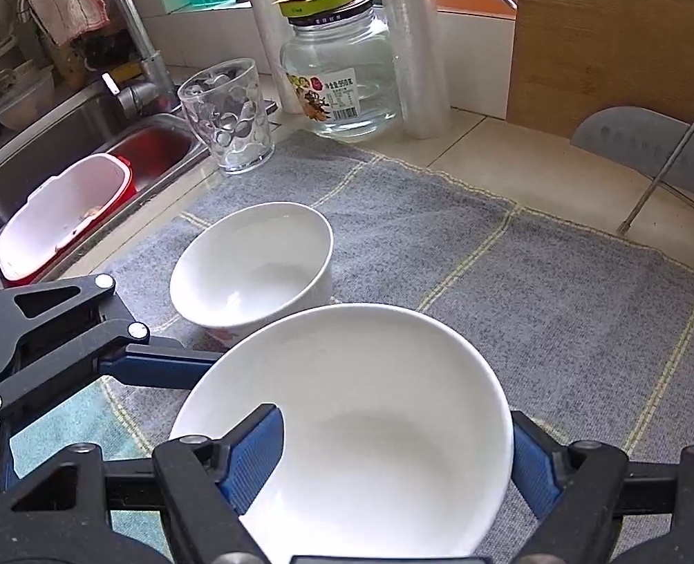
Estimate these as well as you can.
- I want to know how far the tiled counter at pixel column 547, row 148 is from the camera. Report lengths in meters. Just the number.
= 0.422
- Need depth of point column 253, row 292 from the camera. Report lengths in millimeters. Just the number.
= 363
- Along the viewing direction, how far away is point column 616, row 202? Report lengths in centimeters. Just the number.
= 35.5
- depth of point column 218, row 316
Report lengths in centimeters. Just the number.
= 33.7
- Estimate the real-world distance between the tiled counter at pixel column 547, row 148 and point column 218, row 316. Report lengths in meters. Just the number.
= 0.310
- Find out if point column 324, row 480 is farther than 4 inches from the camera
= Yes.
